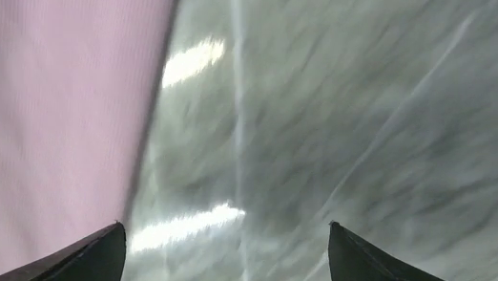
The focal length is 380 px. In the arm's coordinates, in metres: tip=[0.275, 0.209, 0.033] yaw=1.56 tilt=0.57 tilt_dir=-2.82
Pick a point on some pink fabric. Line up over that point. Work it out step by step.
Pink fabric: at (47, 52)
Where the gripper would land: (238, 212)
Offset right in the image ≈ -0.084 m
Offset up in the image ≈ 0.070 m
Image right, in the arm's axes = (cos(yaw), sin(yaw)) = (cos(1.56), sin(1.56)) = (0.011, 1.000)
Image up, in the arm's axes = (-sin(yaw), cos(yaw)) = (-1.000, 0.011)
Move = offset right × image right + offset up × image up = -0.084 × (0.011, 1.000) + 0.070 × (-1.000, 0.011) = (-0.071, -0.083) m
New position = tip + move = (0.275, 0.209) + (-0.071, -0.083) = (0.204, 0.126) m
Distance to move = √((-0.071)² + (-0.083)²) = 0.109 m
Lined up to begin with (within 0.02 m)? 0.109 ≥ 0.02, so no
